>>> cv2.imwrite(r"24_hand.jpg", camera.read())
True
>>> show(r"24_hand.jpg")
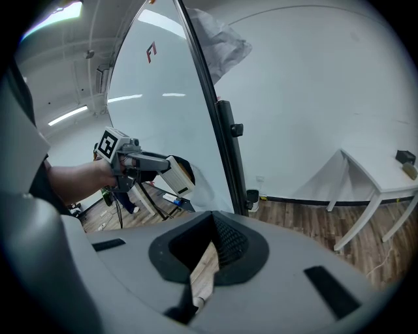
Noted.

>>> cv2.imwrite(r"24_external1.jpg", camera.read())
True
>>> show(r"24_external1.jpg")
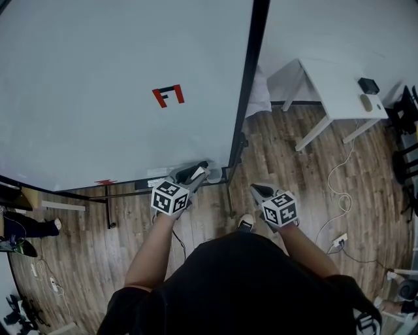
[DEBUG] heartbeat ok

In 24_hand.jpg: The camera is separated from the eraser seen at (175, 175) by 0.243 meters.
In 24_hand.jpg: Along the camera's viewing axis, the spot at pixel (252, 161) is 1.108 meters out.
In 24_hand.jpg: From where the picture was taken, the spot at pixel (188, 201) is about 0.421 meters away.
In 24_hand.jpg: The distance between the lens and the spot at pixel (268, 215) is 1.034 meters.
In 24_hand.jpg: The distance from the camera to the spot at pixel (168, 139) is 0.301 meters.
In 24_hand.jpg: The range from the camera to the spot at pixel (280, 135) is 0.827 meters.
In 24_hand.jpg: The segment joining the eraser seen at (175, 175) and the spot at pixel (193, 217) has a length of 0.172 meters.
